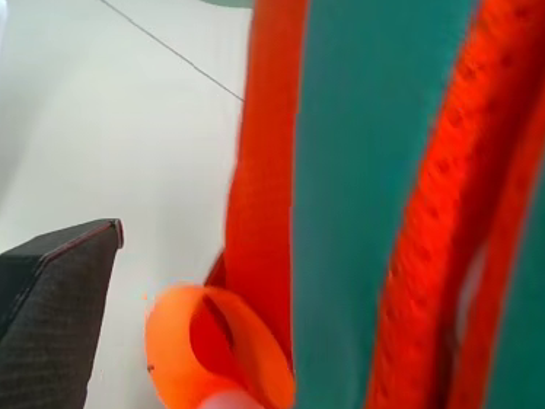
- How much distance separates the camera from the backpack near (x=477, y=127)?
a: 30 millimetres
b: 58 millimetres
- b
- What's the z-distance of pixel (x=16, y=335) from the camera?
a: 64 millimetres
b: 133 millimetres
- a
- Between pixel (x=414, y=320) and the backpack near (x=477, y=127), what's the distance?
a: 22 millimetres
b: 32 millimetres
- a
- How far off is pixel (x=32, y=307) from pixel (x=16, y=335), in mm? No need to be exact.
- 5 millimetres
- Please tell me the depth of pixel (x=356, y=342) as seen from the camera.
a: 15 millimetres
b: 72 millimetres
c: 33 millimetres
- b
- What's the distance from my viewpoint to pixel (x=53, y=358)?
a: 34 millimetres
b: 155 millimetres
c: 73 millimetres
- c
